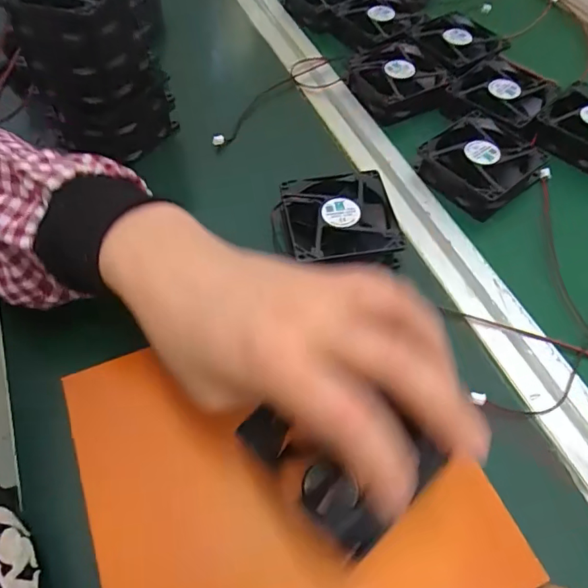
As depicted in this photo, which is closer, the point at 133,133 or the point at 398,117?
the point at 133,133

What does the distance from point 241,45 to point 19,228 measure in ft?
1.575

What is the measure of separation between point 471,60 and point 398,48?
0.073 meters

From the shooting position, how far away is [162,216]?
0.240 meters

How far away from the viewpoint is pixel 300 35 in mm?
605

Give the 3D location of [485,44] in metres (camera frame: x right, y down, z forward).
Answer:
(0.192, -0.250, 0.490)

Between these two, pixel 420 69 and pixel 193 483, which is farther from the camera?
pixel 420 69

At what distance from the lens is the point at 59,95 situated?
378 millimetres

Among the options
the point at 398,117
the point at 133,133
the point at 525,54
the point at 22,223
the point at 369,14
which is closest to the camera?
the point at 22,223

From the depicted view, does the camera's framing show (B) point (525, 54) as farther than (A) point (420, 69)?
Yes

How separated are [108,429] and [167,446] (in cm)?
3.7

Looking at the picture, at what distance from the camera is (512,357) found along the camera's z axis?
1.075 ft

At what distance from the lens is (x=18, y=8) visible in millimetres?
339

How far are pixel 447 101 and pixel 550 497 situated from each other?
0.340 meters

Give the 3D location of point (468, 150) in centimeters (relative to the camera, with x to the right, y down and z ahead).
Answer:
(14.4, -11.9, 40.4)

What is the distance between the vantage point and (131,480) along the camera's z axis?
27.6 cm

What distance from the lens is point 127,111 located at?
0.395m

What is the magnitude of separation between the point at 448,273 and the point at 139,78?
28.7 centimetres

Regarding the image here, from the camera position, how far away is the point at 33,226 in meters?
0.250

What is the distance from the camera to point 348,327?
0.628 feet

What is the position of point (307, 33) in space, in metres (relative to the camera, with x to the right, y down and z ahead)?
(0.017, -0.311, 0.585)

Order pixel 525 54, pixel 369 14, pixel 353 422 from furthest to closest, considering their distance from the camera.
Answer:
pixel 525 54 → pixel 369 14 → pixel 353 422

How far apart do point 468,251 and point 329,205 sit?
0.371 ft
